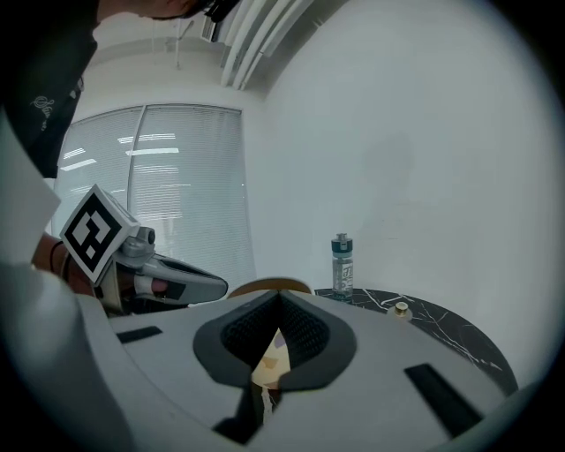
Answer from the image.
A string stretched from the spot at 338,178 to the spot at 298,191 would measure 33.3 centimetres.
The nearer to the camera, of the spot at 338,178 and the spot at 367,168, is the spot at 367,168.
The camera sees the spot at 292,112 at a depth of 94.2 centimetres.
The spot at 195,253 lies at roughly 106.0 centimetres from the camera.
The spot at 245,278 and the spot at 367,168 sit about 136.4 centimetres from each other.
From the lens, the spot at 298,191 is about 95.9 centimetres away.
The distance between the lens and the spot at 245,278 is 129.3 centimetres.
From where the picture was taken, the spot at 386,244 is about 50.5 centimetres away.
